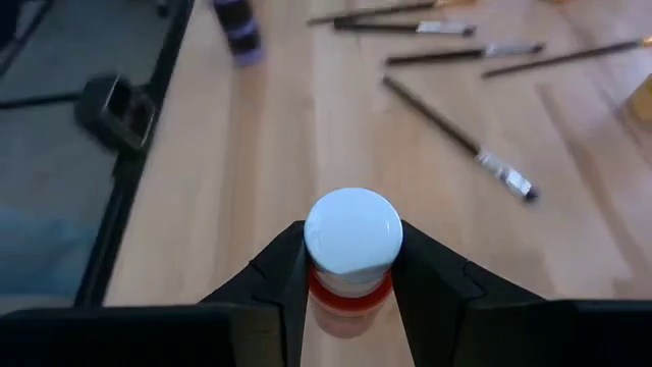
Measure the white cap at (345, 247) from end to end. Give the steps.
True size: about 3.0 cm
Edges: (326, 288), (373, 193)
Size in the image = sqrt((373 - 326)^2 + (288 - 193)^2) = 106 px
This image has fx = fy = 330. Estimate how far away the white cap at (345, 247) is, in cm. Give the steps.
Distance = focal length * true size / size in the image = 330 * 3.0 / 106 = 9.3 cm
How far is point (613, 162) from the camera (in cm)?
22.1
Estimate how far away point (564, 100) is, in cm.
25.3
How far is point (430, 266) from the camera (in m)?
0.075
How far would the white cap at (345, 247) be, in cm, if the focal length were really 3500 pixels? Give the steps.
Distance = focal length * true size / size in the image = 3500 * 3.0 / 106 = 99.1 cm
